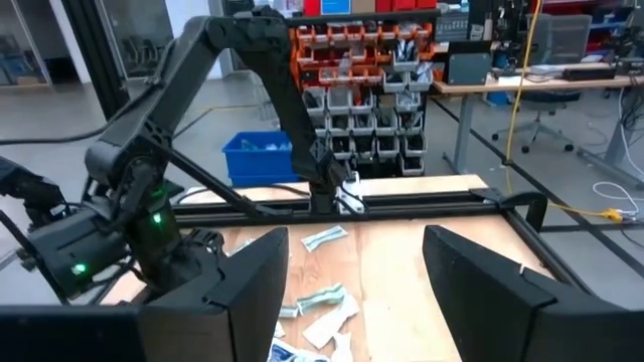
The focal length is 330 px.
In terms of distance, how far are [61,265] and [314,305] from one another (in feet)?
1.029

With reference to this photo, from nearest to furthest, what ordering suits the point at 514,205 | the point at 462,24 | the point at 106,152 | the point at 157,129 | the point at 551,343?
the point at 551,343
the point at 106,152
the point at 157,129
the point at 514,205
the point at 462,24

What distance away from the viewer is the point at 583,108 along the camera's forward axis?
153.98 inches

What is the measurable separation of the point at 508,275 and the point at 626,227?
2552mm

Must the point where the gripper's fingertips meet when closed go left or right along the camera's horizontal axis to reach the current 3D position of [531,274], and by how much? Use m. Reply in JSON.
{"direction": "right", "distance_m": 0.034}

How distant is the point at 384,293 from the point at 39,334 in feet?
1.649

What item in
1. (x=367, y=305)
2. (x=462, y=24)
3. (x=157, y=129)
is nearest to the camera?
(x=157, y=129)

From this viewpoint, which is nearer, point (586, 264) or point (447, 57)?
point (586, 264)

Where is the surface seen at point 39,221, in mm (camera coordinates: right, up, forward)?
(-602, -82, 685)

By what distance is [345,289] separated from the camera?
511 mm

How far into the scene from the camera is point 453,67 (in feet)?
6.689

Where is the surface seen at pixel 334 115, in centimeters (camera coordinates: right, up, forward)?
(7.7, 46.3, 222.5)

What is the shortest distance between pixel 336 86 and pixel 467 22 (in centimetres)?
289.7

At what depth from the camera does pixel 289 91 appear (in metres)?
0.509

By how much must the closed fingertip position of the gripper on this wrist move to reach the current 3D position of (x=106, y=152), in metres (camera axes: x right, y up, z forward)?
(-0.230, 0.050, 0.217)

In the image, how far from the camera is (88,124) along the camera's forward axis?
3835 mm

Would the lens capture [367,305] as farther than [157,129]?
Yes

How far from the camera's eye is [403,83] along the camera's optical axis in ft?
6.747

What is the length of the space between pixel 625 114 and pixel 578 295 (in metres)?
3.013

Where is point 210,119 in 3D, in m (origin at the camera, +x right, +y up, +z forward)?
(-1.491, 0.848, 4.314)

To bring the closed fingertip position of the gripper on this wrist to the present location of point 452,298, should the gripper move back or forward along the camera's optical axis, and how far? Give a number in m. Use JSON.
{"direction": "back", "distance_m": 0.023}

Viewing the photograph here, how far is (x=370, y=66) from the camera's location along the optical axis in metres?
2.098

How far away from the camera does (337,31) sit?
2.033 metres

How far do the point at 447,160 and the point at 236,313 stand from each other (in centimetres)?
299.8

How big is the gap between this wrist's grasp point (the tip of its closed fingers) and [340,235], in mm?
530

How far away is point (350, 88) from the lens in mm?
2173

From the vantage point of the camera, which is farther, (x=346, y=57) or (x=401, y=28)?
(x=346, y=57)
